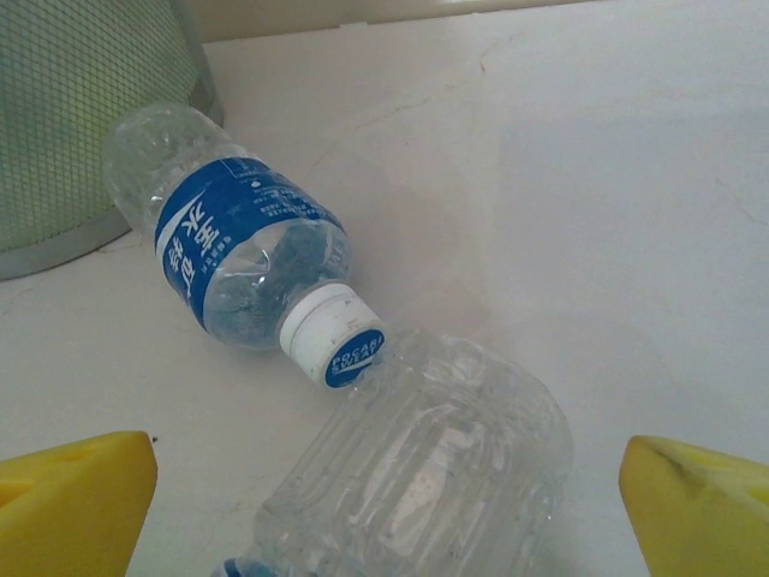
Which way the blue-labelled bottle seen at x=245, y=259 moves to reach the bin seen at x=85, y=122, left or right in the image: left.
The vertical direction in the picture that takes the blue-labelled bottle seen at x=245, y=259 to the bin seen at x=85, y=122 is up.
